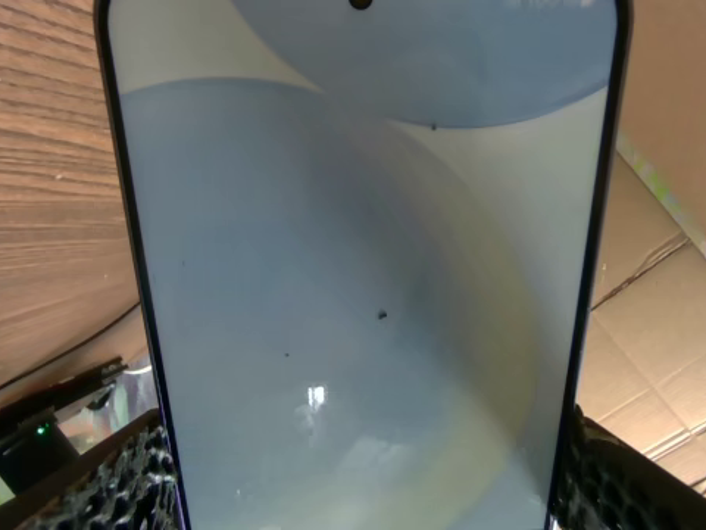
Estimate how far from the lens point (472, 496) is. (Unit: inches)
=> 3.5 in
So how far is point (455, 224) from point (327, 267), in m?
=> 0.021 m
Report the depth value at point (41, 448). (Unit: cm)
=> 48.8 cm
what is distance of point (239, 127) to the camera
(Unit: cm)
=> 7.1 cm
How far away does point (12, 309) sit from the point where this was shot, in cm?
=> 32.9 cm
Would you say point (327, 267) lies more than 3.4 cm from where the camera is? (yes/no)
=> yes
